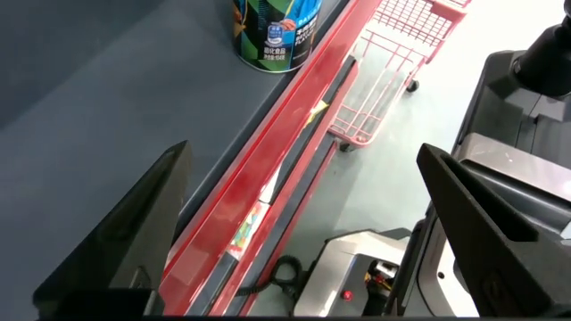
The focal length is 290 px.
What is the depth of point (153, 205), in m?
0.092
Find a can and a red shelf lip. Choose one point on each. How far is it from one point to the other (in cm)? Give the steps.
Can: pixel (274, 22), depth ≈ 21.0 cm
Red shelf lip: pixel (205, 239), depth ≈ 19.2 cm
Offset in the image plane ≈ 15.8 cm
Depth offset = 21.0 - 19.2 = 1.8 cm
Distance = √(offset in the image plane² + depth offset²) = √(15.8² + 1.8²) = 15.9 cm
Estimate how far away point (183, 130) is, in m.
0.217
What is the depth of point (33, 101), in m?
0.219
